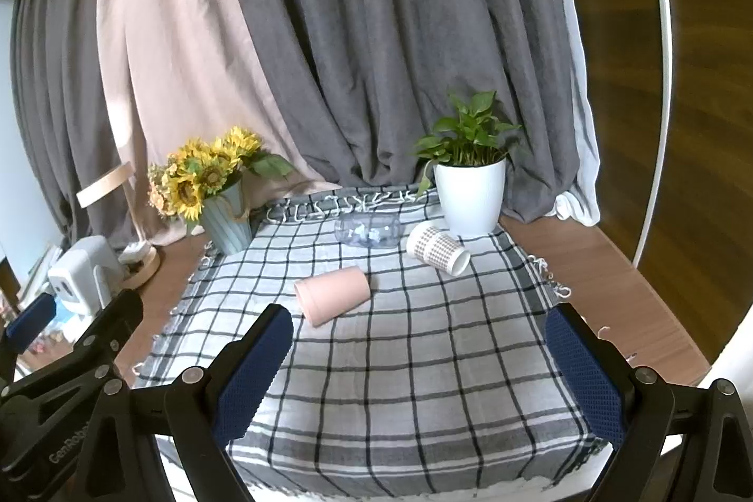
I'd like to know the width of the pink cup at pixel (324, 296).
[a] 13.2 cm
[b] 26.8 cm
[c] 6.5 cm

c

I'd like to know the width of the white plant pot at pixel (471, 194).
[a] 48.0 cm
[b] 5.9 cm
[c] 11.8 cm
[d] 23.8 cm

c

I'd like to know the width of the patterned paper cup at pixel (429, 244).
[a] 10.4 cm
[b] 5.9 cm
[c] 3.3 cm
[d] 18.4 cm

b

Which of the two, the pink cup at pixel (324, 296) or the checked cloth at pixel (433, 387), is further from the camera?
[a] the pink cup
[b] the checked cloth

a

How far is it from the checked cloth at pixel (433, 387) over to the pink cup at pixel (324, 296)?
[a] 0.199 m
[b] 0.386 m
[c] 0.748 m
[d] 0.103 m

a

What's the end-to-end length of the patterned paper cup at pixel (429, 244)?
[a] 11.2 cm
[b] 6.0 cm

a

